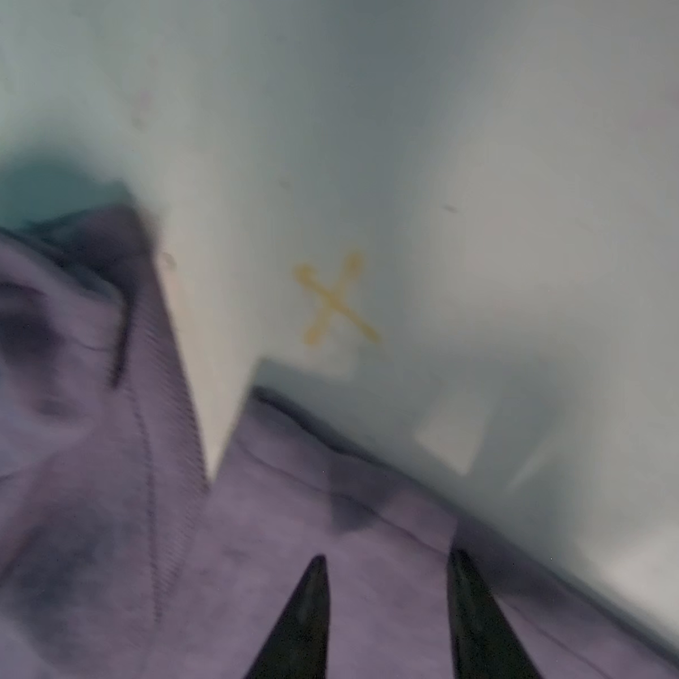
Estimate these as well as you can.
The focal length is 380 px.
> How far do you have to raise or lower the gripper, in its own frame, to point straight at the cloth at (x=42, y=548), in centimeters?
down 2.7 centimeters
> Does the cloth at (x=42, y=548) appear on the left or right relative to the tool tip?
left
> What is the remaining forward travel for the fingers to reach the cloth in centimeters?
2.7 centimeters
